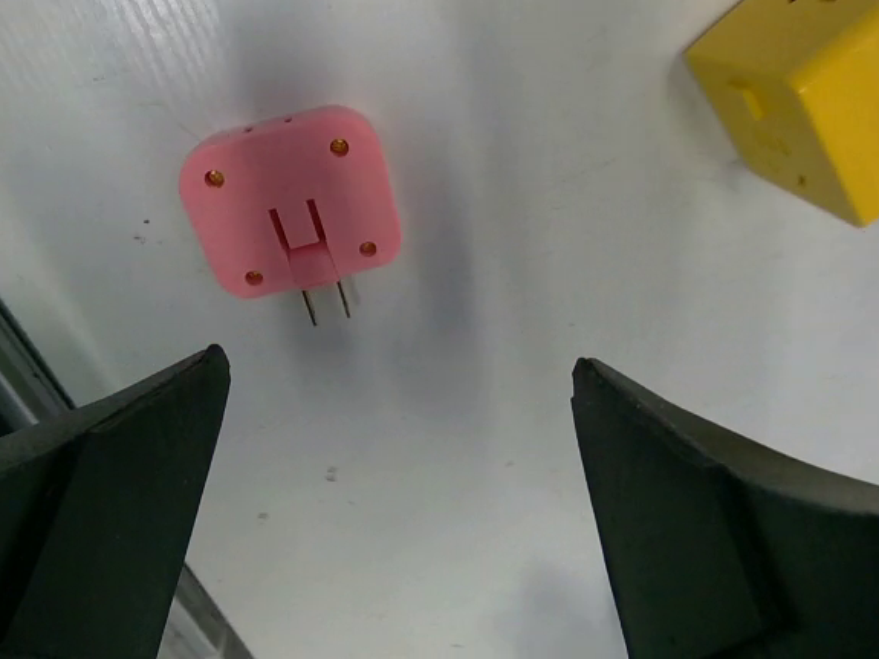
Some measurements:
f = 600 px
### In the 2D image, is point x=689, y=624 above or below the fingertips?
In the 2D image, point x=689, y=624 is below the fingertips.

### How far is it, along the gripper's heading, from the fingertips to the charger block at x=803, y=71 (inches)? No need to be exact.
Around 2 in forward.

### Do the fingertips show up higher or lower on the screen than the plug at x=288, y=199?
The fingertips are lower in the frame.

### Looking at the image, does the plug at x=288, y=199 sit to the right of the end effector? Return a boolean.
False

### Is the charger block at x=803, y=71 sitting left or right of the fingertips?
Right, as far as I can tell.

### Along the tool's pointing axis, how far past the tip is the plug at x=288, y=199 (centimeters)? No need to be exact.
About 6 cm.

